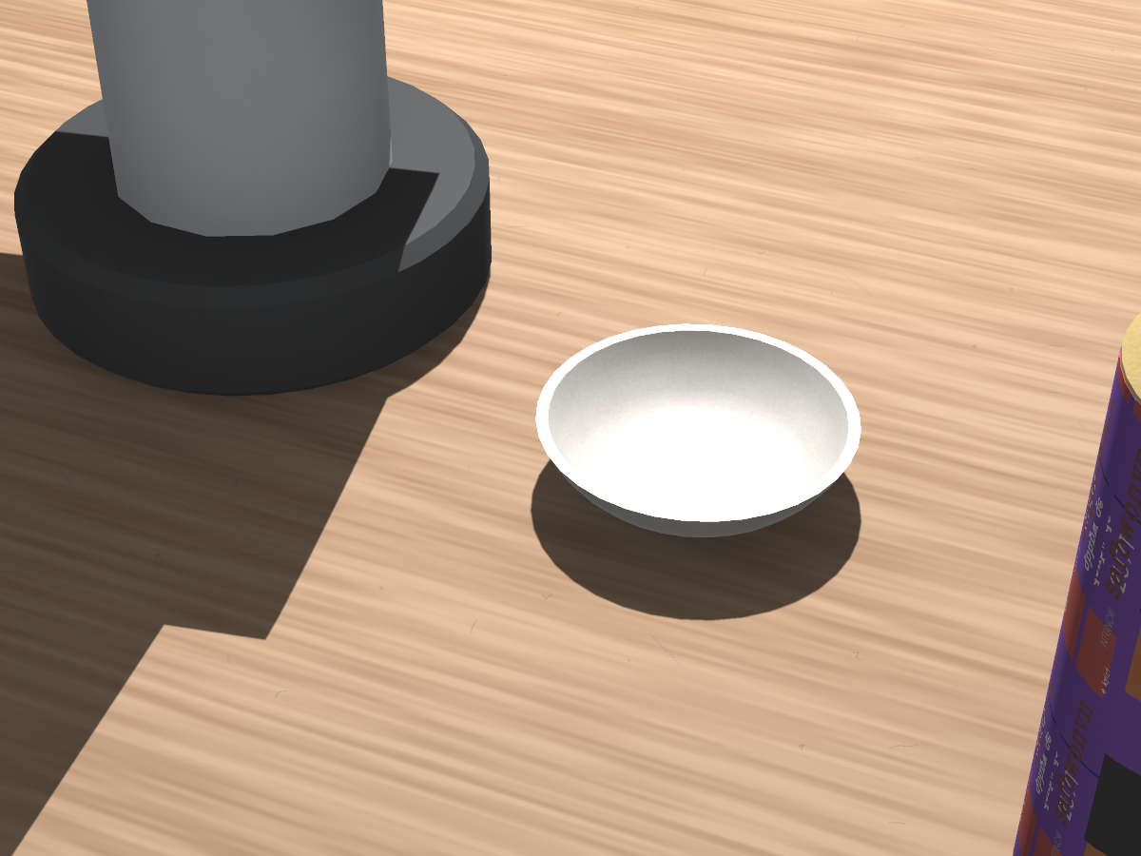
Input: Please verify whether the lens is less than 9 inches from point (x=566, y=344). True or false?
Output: false
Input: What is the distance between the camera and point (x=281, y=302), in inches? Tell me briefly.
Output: Its depth is about 19.7 inches.
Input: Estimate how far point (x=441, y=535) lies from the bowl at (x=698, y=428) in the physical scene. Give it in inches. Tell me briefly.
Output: I get 2.9 inches.
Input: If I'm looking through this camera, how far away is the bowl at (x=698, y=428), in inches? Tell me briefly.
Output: That's 19.9 inches.
